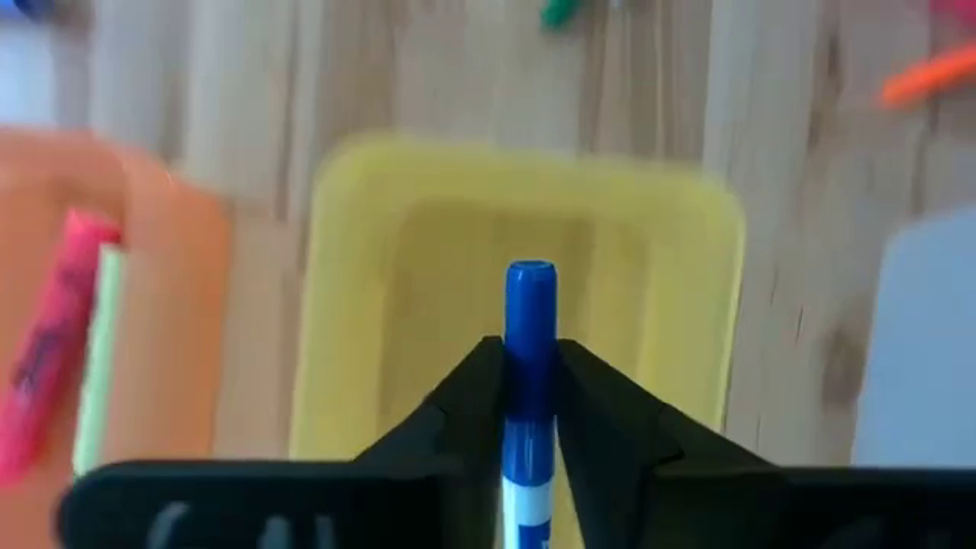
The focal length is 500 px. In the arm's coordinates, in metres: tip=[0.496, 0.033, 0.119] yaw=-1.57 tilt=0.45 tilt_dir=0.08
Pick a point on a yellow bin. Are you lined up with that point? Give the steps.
Yellow bin: at (432, 212)
Going straight down, the gripper lands at: (537, 366)
Gap right in the image ≈ -0.038 m
Gap up in the image ≈ 0.057 m
Image right, in the arm's axes = (cos(yaw), sin(yaw)) = (cos(-1.57), sin(-1.57)) = (0.001, -1.000)
Image up, in the arm's axes = (-sin(yaw), cos(yaw)) = (1.000, 0.001)
Move = gap right · image right + gap up · image up = -0.038 · (0.001, -1.000) + 0.057 · (1.000, 0.001) = (0.057, 0.038) m
Target = tip + move = (0.496, 0.033) + (0.057, 0.038) = (0.553, 0.071) m
Length of the move = √(0.057² + 0.038²) = 0.069 m
Lined up (within 0.02 m)? 0.069 ≥ 0.02, so no
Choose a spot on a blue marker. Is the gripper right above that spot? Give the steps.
Blue marker: at (529, 281)
Going straight down, the gripper lands at: (537, 366)
Gap right in the image ≈ -0.001 m
Gap up in the image ≈ 0.017 m
Image right, in the arm's axes = (cos(yaw), sin(yaw)) = (cos(-1.57), sin(-1.57)) = (0.001, -1.000)
Image up, in the arm's axes = (-sin(yaw), cos(yaw)) = (1.000, 0.001)
Move = gap right · image right + gap up · image up = -0.001 · (0.001, -1.000) + 0.017 · (1.000, 0.001) = (0.017, 0.001) m
Target = tip + move = (0.496, 0.033) + (0.017, 0.001) = (0.513, 0.034) m
Length of the move = √(0.017² + 0.001²) = 0.017 m
Lined up (within 0.02 m)? 0.017 < 0.02, so yes
